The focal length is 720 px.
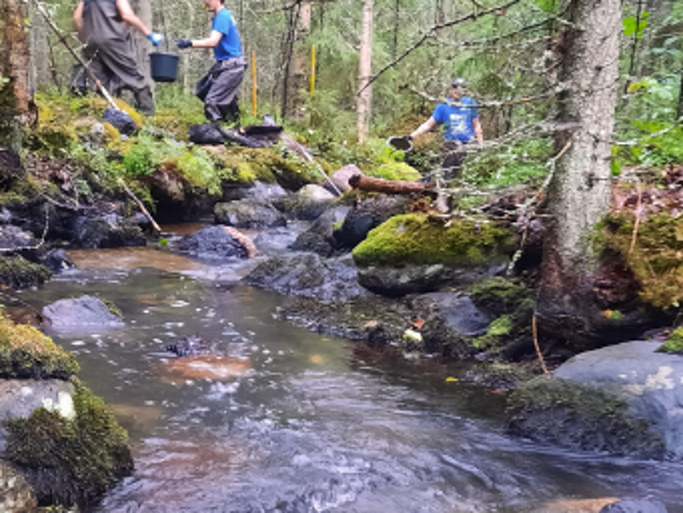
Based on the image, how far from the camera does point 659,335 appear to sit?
5.82 m

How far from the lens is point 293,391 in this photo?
628cm

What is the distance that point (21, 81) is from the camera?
404 inches

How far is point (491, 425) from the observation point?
561cm

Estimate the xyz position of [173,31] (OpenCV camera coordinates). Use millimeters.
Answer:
(-7433, -10004, 33371)

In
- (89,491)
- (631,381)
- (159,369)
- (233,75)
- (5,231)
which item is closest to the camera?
(89,491)

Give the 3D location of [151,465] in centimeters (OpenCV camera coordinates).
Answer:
(-122, 136, 469)

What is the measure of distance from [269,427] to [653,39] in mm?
9841

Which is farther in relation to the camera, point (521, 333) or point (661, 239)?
point (521, 333)

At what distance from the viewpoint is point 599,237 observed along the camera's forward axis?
20.2 ft

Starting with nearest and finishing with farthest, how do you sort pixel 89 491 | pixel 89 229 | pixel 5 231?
pixel 89 491 < pixel 5 231 < pixel 89 229

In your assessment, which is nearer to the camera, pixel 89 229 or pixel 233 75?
pixel 89 229

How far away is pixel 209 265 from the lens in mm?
11316

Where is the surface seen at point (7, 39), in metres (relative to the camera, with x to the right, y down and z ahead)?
(-4.42, -2.87, 10.07)

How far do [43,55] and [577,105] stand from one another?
20.0 m

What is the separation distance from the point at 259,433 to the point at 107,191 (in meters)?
8.50

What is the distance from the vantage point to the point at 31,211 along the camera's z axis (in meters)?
11.0

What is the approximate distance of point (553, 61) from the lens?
6186 mm

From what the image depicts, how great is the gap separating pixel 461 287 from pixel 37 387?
16.6 ft

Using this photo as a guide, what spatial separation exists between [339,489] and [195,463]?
998 millimetres

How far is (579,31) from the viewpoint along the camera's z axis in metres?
5.73

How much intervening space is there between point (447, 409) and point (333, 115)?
18.0m

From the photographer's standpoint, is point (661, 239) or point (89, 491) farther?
point (661, 239)
